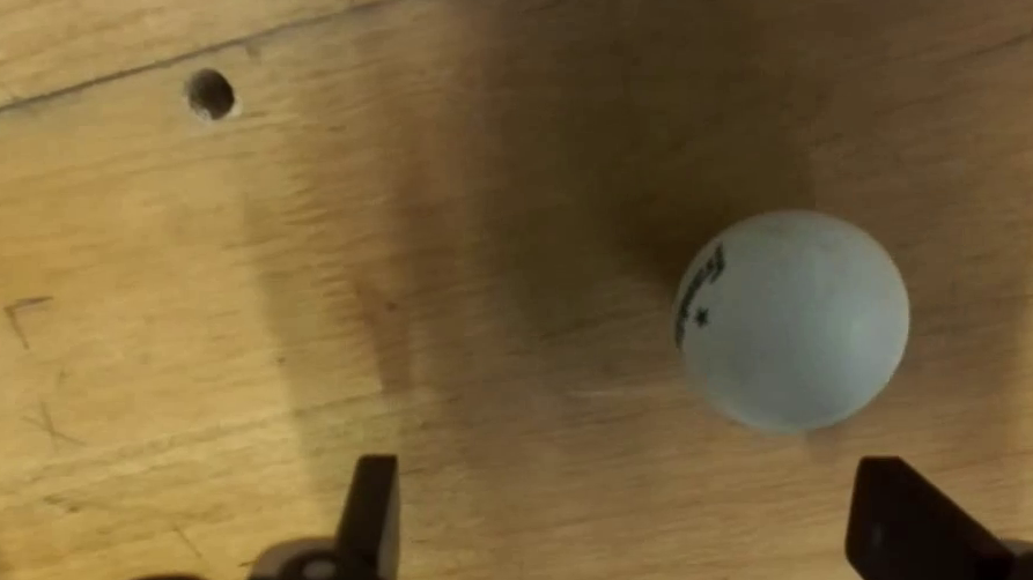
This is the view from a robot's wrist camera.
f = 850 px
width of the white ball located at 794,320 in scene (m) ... 0.038
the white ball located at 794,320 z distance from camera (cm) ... 13.6
